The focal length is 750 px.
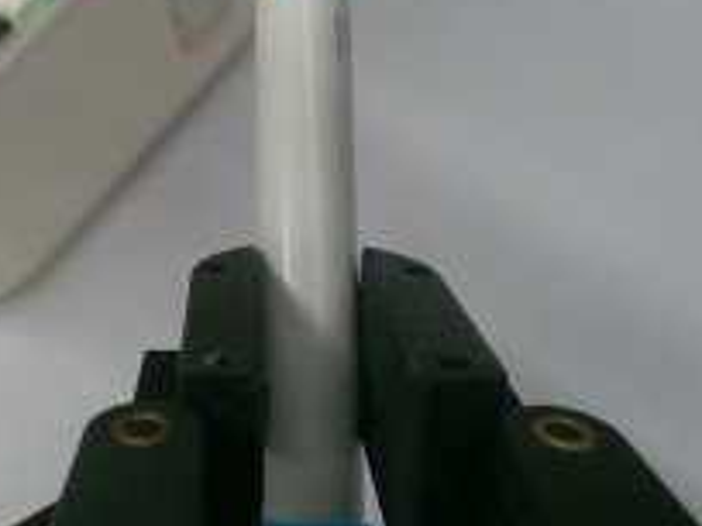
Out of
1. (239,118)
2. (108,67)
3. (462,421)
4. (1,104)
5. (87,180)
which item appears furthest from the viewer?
(239,118)

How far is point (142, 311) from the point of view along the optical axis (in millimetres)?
227

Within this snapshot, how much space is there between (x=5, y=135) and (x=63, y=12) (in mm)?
34

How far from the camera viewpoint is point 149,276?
9.13 inches

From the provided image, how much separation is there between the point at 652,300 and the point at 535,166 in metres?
0.052

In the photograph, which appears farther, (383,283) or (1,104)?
(1,104)

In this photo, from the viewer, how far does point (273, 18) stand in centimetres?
11.3

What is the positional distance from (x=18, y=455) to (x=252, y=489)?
0.542 feet

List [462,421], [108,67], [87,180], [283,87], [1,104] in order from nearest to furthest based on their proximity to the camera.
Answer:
1. [462,421]
2. [283,87]
3. [1,104]
4. [108,67]
5. [87,180]

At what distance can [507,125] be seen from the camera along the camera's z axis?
248 mm

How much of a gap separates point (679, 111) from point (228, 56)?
147 millimetres

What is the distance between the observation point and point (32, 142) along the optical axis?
18.9 centimetres

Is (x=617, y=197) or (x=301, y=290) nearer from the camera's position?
(x=301, y=290)

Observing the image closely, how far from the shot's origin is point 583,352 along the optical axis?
21.8 cm

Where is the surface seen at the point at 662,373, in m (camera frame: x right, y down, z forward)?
(0.082, 0.029, 0.215)

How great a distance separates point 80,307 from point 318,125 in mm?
153

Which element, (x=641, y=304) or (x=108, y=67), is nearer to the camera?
(x=108, y=67)

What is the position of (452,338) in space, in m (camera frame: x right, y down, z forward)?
(0.010, 0.008, 0.083)

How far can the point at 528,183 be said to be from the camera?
23.9cm

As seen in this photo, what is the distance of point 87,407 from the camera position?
8.50 inches

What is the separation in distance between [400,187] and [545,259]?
0.158 ft

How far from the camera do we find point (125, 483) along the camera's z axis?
0.061 metres

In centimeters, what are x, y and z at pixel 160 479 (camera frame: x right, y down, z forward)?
(-1.6, 1.8, 6.2)
